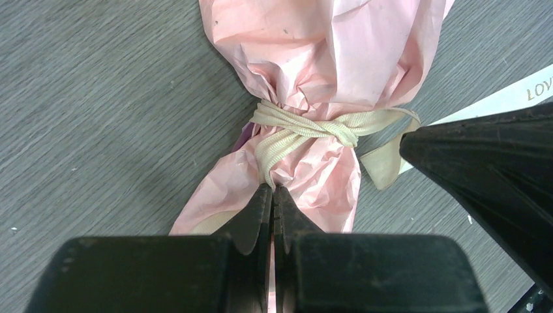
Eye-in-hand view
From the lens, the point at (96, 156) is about 16.0 cm away.
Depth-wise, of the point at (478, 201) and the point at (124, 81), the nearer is the point at (478, 201).
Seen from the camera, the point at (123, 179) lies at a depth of 16.4 cm.
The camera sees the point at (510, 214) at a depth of 9.9 cm.
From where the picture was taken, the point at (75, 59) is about 15.3 cm away.
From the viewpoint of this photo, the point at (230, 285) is 3.9 cm away.
